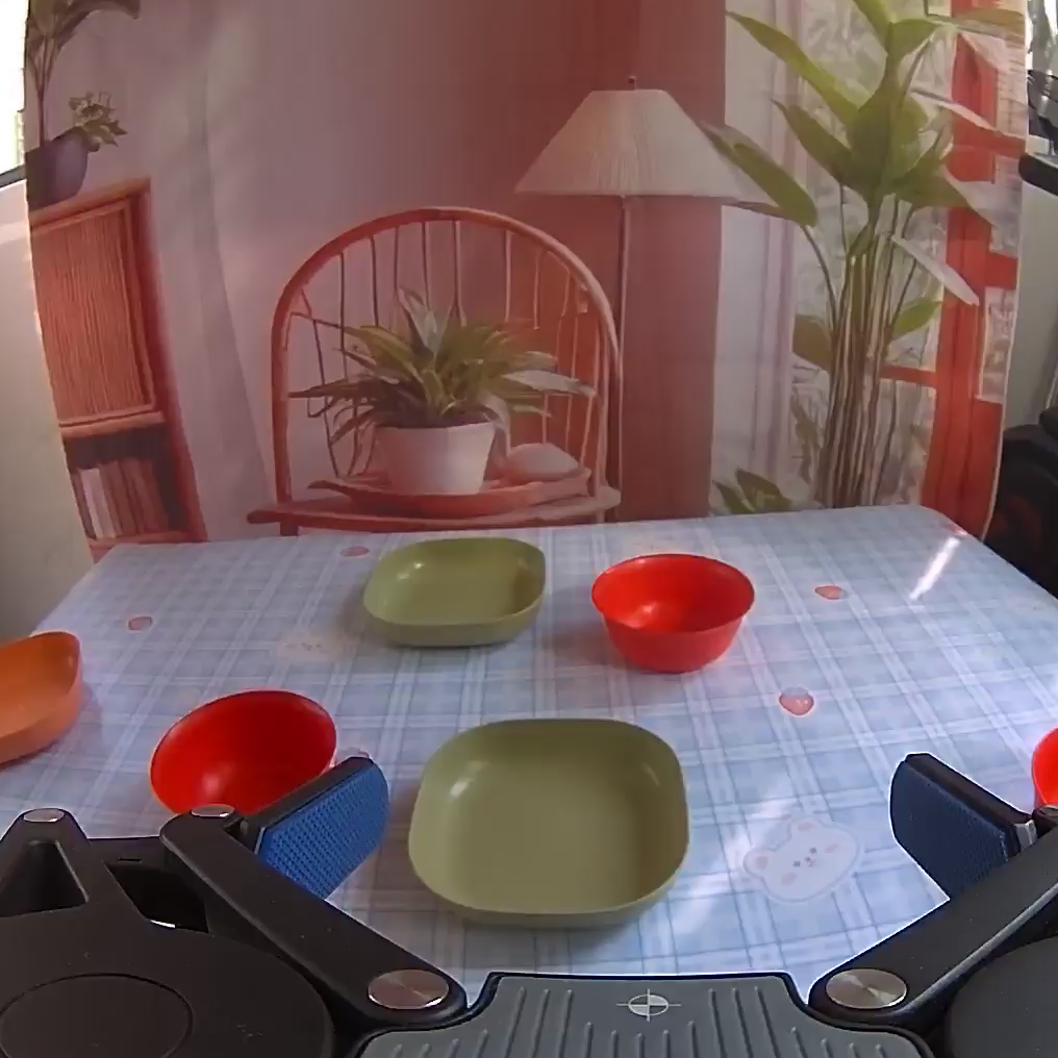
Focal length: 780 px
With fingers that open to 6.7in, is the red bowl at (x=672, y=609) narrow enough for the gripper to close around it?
Yes.
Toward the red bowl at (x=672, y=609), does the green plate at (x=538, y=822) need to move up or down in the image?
Up.
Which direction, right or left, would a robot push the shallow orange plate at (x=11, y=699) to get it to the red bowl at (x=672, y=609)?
Right.
